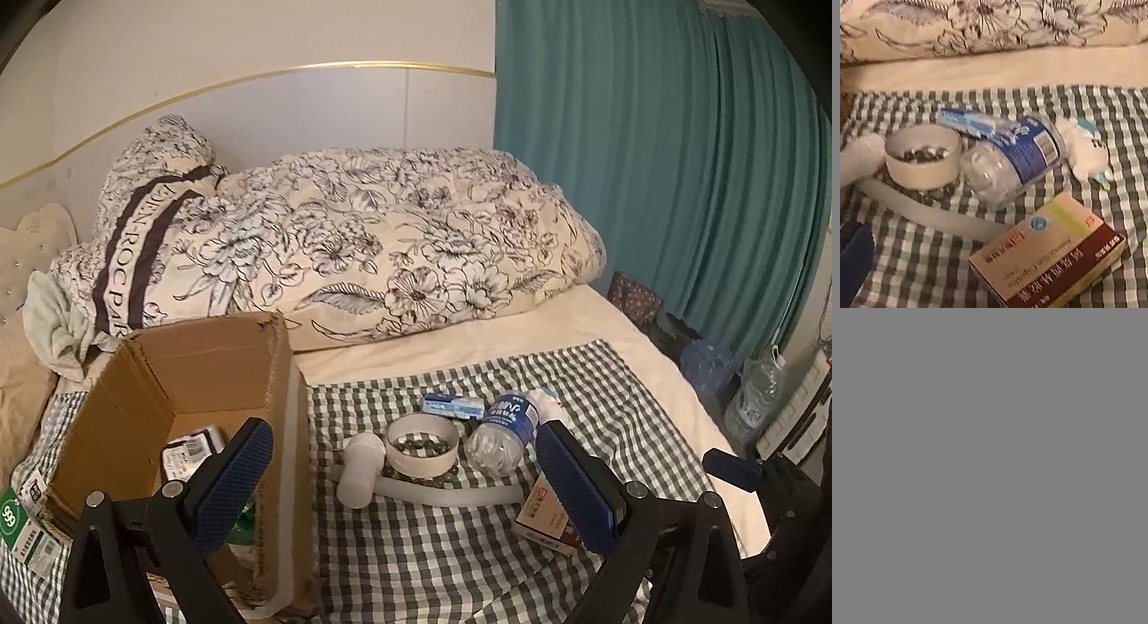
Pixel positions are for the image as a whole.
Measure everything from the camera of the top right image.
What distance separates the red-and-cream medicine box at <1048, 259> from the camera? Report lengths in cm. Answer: 25.1
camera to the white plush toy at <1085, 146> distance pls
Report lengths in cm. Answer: 32.4
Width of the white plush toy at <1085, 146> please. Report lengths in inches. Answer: 1.5
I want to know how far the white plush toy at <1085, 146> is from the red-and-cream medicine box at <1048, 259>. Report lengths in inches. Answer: 4.6
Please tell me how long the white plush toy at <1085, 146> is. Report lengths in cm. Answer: 6.4
